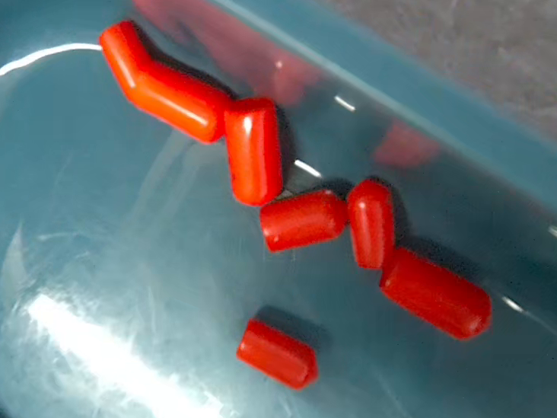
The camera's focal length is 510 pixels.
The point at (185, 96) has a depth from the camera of 118 millimetres.
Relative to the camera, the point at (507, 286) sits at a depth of 122 millimetres.
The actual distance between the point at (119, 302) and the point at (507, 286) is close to 93 millimetres.
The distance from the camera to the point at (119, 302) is 132 millimetres.
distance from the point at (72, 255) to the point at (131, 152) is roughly 31 millimetres
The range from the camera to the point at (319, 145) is 123 millimetres.
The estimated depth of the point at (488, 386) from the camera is 126 millimetres.
